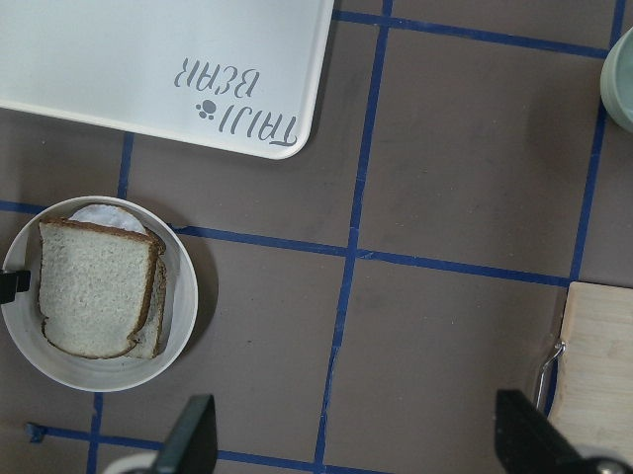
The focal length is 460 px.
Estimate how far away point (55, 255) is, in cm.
43.8
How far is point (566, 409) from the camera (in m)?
0.482
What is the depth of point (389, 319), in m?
0.488
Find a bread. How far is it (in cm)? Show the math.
Position in the image: (97, 267)
Edge pixels: (40, 281), (149, 301)
Apparent span = sqrt((149 - 40)^2 + (301 - 281)^2) = 111 px
True span ≈ 10.8 cm
Distance = focal length * true span / apparent span = 460 * 10.8 / 111 = 44.8 cm
